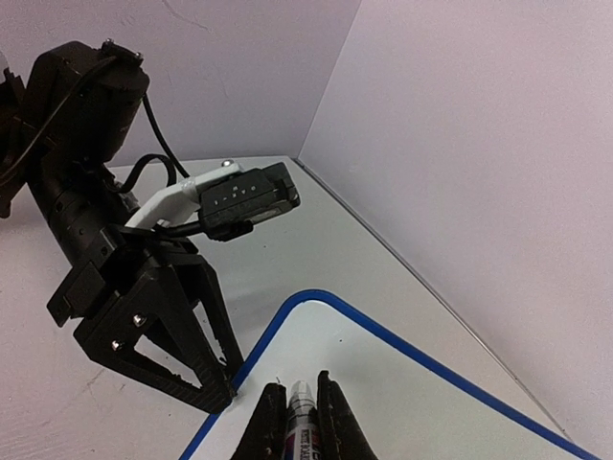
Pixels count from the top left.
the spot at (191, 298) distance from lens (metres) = 0.200
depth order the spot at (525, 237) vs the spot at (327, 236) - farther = spot at (327, 236)
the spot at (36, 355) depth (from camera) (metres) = 0.238
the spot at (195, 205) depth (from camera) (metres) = 0.173
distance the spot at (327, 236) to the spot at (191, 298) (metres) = 0.390
